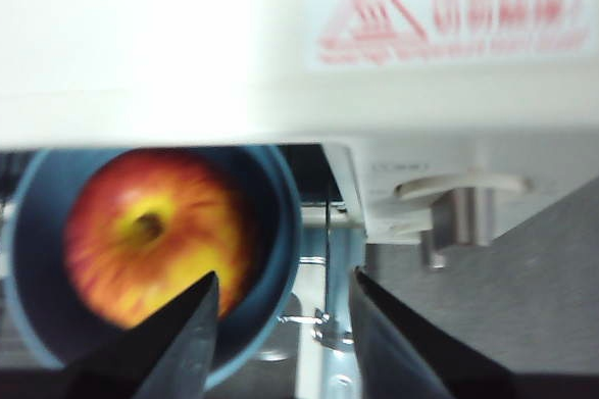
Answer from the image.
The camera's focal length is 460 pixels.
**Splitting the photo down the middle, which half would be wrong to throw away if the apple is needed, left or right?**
left

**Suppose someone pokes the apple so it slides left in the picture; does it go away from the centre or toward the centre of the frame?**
away from the centre

